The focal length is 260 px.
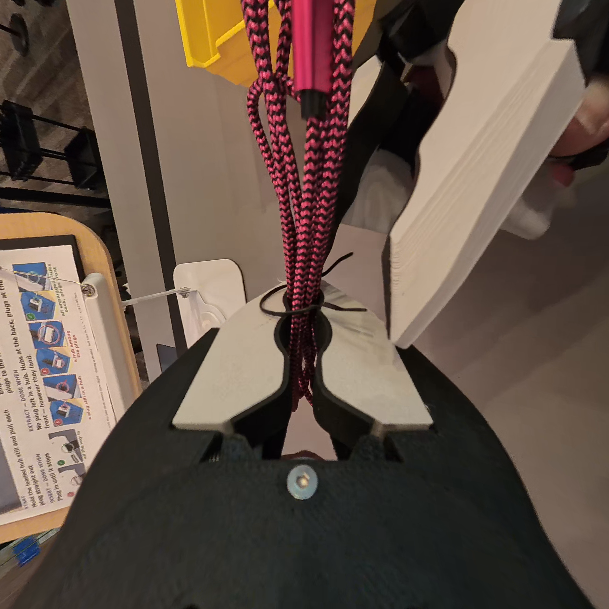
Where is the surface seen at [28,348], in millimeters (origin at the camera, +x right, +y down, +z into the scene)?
(-273, 43, 253)

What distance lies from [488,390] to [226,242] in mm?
367

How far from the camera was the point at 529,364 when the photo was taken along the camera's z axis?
22.5 centimetres

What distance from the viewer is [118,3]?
15.13 inches

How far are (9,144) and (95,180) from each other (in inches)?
15.49

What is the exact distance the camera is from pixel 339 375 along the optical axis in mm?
75

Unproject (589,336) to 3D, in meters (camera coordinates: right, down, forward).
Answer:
(0.225, 0.025, 0.201)

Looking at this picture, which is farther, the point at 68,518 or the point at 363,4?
the point at 363,4

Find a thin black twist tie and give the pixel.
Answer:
(275, 313)

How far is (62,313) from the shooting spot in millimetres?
250

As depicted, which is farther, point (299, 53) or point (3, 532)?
point (3, 532)

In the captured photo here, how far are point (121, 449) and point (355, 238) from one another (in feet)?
0.870

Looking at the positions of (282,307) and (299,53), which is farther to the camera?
(282,307)

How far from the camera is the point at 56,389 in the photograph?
26.4 cm

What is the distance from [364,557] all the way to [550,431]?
0.957ft

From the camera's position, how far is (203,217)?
1.290ft

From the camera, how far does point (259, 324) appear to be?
0.312 ft

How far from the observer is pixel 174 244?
0.444m
